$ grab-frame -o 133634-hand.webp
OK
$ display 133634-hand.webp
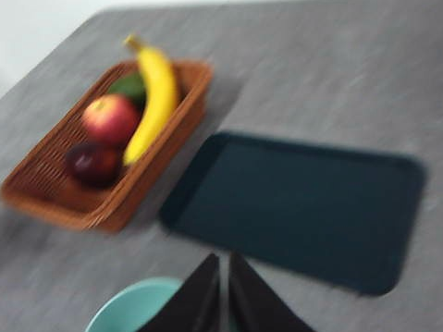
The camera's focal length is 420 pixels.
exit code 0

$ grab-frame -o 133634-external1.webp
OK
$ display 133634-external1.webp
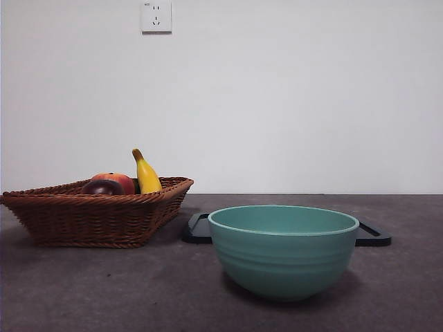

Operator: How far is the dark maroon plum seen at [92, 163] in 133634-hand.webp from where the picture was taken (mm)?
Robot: 518mm.
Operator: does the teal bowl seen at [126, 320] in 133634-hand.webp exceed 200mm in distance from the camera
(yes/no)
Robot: Yes.
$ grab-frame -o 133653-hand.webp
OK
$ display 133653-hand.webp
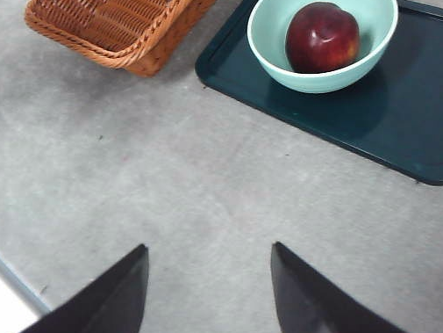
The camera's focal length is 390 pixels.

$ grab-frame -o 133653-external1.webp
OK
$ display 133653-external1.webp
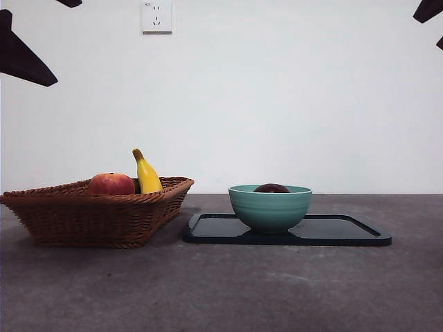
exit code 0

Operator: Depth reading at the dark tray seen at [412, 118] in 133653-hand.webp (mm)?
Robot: 332mm.
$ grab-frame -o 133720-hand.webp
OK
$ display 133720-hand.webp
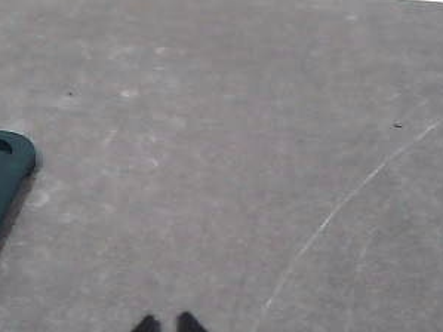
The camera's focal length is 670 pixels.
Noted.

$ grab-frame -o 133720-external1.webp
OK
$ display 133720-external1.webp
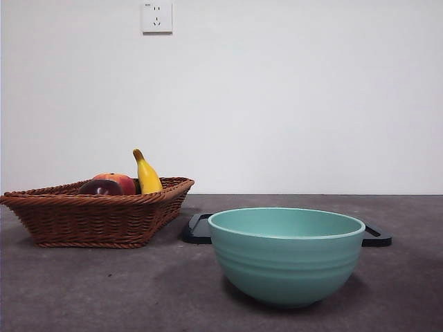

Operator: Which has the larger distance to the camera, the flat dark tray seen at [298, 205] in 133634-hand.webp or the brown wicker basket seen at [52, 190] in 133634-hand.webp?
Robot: The brown wicker basket.
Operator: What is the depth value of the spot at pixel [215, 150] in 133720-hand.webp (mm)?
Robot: 412mm.
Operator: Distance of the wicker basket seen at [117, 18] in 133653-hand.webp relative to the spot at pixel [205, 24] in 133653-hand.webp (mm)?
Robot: 116mm.
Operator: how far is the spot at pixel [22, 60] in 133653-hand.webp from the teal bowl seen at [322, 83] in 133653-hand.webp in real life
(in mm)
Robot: 396mm.
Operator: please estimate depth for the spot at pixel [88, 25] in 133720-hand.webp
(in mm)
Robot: 564mm.
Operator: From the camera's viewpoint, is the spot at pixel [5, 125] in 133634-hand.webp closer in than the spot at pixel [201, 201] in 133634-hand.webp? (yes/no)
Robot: No.
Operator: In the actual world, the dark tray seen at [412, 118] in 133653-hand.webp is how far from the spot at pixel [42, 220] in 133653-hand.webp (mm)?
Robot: 351mm.
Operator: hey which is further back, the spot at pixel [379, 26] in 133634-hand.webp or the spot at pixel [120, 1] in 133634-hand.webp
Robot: The spot at pixel [120, 1] in 133634-hand.webp.
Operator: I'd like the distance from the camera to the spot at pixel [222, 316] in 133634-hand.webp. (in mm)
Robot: 391mm.
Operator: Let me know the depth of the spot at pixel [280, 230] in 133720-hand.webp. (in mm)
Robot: 350mm.
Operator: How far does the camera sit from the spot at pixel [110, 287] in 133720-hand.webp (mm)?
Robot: 297mm.
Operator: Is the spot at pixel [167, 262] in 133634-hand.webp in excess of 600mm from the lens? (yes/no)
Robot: No.
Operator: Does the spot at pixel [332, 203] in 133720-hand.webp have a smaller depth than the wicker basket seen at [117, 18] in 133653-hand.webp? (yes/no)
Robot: Yes.
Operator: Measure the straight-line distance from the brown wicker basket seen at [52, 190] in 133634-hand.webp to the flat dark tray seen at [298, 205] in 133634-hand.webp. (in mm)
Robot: 344mm.
